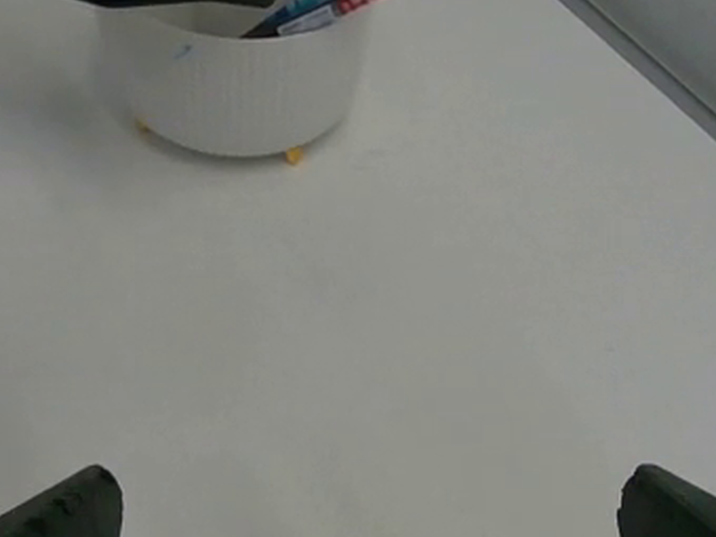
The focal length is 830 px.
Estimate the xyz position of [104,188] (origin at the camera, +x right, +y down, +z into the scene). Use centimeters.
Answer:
(-13.8, -4.3, 46.1)

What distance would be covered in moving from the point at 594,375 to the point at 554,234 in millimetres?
94

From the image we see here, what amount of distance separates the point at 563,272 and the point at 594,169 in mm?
88

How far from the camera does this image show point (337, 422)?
15.24 inches

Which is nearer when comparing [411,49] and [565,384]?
[565,384]

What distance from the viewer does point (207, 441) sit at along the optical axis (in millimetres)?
373

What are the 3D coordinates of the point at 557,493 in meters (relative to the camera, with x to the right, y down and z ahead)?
(0.093, 0.105, 0.377)

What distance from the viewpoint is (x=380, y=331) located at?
16.64 inches

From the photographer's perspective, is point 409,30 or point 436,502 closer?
point 436,502

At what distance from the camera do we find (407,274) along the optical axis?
0.448m

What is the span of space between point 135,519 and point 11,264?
154 mm

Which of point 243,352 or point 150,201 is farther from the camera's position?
point 150,201

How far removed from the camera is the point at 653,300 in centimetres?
45.6

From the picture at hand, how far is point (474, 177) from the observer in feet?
1.639

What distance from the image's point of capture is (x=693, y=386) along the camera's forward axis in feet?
1.389

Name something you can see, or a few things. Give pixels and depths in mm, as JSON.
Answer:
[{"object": "bowl", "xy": [245, 70], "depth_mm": 418}]

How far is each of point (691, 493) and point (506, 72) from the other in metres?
0.474

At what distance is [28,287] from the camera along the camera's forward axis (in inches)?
16.34
